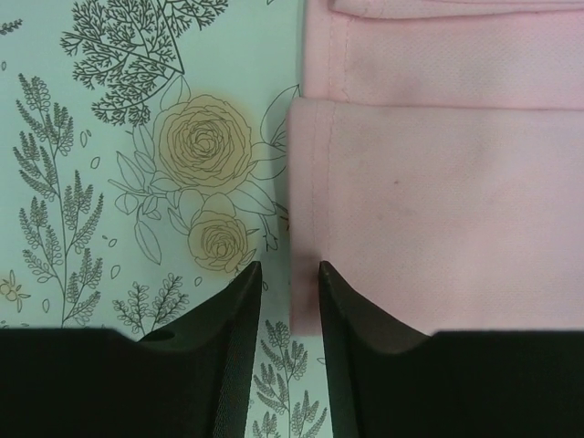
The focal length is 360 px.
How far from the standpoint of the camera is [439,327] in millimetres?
162

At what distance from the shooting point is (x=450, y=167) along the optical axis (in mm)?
148

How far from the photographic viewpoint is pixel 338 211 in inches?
5.90

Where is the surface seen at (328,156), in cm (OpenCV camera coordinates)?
(1.5, -2.7, 14.5)

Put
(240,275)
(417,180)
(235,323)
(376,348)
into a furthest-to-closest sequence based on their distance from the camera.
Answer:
(417,180) > (240,275) > (235,323) > (376,348)

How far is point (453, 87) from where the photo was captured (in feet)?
0.466

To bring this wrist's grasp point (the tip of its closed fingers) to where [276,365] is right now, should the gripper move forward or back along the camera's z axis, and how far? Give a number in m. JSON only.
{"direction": "forward", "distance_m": 0.019}

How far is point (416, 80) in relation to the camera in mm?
141

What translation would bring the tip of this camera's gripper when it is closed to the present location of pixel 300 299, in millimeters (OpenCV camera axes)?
(5, 14, 7)

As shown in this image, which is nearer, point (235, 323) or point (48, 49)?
point (235, 323)

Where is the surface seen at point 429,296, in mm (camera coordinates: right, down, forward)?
(61, 33, 159)

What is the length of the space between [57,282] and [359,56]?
0.161 m

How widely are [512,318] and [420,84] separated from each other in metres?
0.113

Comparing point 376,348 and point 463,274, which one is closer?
point 376,348

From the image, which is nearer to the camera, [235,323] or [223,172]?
[235,323]

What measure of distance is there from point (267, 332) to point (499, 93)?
0.141 metres

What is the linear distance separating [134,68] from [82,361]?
0.137 metres

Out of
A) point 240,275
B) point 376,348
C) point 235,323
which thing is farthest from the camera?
point 240,275

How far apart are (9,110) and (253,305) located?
0.415ft

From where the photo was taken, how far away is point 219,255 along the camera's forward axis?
6.16 inches

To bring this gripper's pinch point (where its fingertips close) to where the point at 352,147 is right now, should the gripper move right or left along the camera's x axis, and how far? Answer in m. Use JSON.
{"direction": "right", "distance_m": 0.026}

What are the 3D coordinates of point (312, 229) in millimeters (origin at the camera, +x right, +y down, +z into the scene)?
(8, 3, 149)

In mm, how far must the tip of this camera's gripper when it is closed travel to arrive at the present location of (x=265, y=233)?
19

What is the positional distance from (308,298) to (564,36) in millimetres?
146

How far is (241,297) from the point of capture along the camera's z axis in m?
0.102

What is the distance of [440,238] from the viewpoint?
0.504 ft

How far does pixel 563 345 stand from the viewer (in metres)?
0.033
